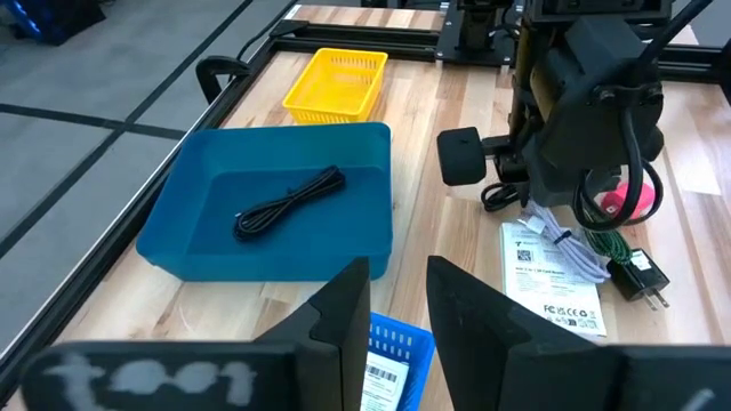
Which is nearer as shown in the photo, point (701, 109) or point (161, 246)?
point (161, 246)

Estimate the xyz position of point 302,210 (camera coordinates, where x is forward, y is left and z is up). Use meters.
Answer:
(0.461, 0.082, -0.001)

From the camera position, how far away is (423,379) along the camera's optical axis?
0.941ft

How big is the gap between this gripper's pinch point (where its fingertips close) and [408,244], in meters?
0.313

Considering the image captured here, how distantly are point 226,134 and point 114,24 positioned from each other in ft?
11.208

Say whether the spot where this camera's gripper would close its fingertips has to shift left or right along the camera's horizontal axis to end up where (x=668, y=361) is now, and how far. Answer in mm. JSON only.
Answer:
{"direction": "right", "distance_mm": 19}

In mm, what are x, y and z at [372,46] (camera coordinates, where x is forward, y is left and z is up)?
(672, -8, 298)

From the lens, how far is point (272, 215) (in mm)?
440

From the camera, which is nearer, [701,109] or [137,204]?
[137,204]

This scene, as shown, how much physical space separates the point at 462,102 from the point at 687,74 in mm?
345

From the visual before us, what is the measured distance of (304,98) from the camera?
56.0 centimetres

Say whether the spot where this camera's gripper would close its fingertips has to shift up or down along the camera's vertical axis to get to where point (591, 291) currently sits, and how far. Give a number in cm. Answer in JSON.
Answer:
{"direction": "down", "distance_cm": 6.0}

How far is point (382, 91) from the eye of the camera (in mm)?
606

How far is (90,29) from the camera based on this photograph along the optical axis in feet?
9.581

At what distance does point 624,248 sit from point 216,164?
0.482m

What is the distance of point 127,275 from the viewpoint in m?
0.420

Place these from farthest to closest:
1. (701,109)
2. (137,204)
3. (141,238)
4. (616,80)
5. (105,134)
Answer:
1. (105,134)
2. (701,109)
3. (137,204)
4. (141,238)
5. (616,80)

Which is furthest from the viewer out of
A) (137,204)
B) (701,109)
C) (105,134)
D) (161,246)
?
(105,134)

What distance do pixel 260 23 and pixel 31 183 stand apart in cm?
182.2

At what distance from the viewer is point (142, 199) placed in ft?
1.538

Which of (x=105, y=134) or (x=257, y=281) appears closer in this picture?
(x=257, y=281)

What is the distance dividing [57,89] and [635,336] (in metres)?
3.173

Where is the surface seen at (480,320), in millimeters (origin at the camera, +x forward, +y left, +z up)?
(70, -21, -21)

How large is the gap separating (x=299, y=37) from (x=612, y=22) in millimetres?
612

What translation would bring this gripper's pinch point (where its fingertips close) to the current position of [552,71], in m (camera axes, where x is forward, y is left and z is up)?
(0.118, -0.104, 0.105)

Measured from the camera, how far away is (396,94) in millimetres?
600

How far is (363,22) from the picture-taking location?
0.746m
